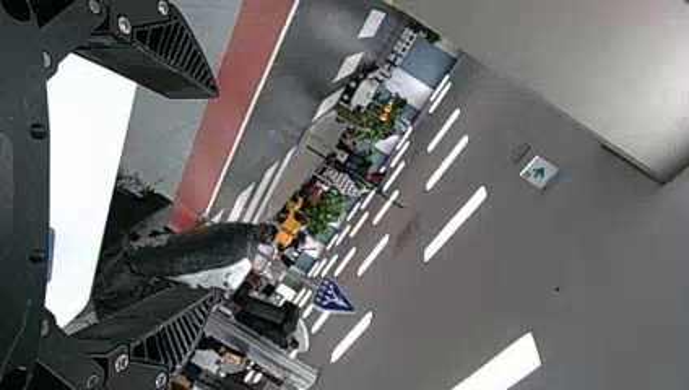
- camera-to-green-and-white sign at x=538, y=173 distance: 10.0 ft
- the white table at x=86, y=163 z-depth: 1.7 ft
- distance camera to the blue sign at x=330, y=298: 12.5 ft
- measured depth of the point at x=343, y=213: 28.7 ft
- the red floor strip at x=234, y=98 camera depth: 9.8 ft
